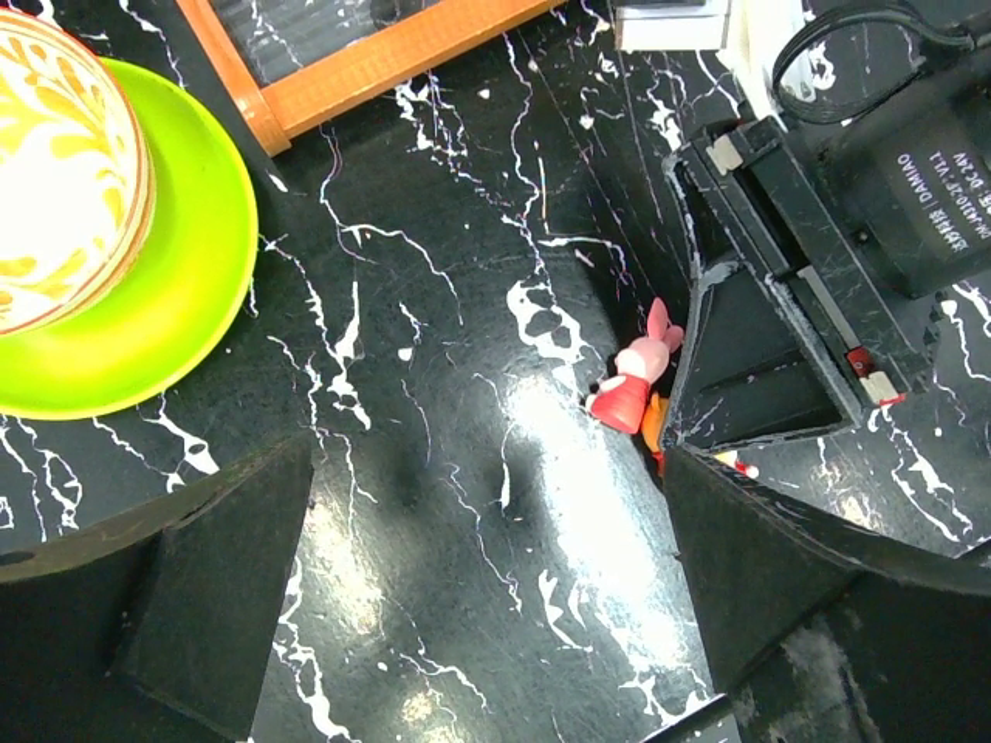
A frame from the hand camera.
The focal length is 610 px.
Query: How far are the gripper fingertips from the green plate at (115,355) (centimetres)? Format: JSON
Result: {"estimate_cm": 19.1}
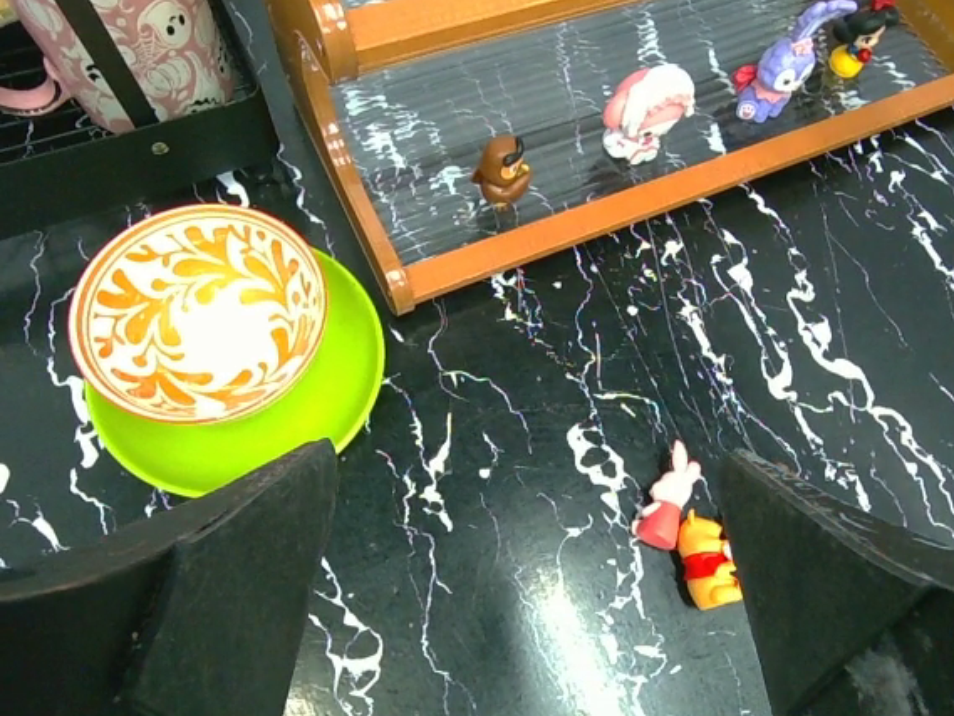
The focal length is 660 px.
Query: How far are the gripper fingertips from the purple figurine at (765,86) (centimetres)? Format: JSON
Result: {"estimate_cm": 36.9}
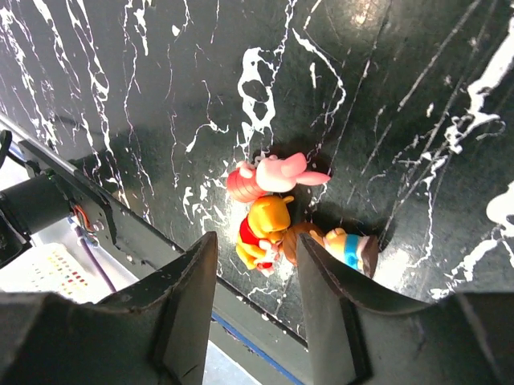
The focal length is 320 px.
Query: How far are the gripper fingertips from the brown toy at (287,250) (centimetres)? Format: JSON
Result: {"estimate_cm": 3.5}
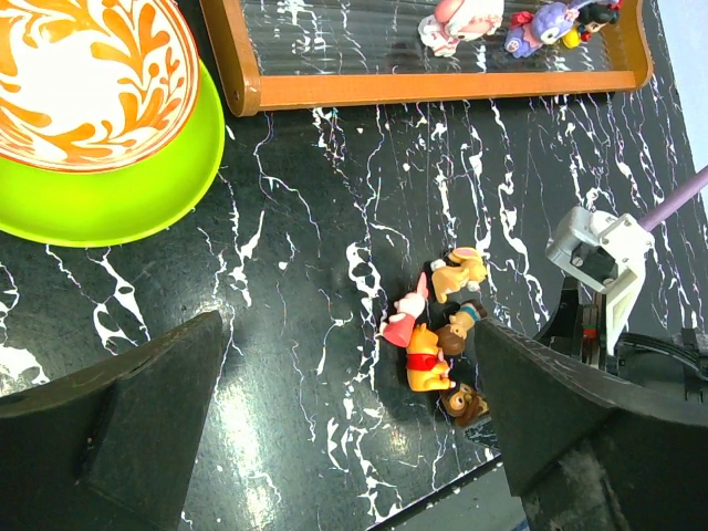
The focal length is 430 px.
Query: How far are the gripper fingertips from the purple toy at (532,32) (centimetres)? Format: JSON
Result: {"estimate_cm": 36.2}
